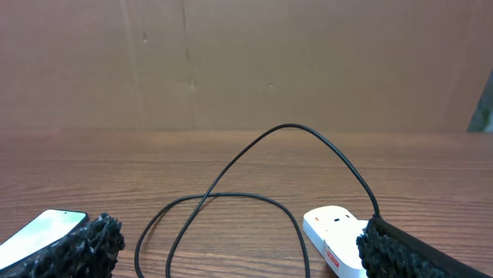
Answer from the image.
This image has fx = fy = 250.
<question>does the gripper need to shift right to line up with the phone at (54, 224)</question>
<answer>No</answer>
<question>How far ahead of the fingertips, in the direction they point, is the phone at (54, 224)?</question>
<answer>Around 189 mm</answer>
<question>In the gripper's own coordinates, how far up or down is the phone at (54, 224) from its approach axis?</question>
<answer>180 mm down</answer>
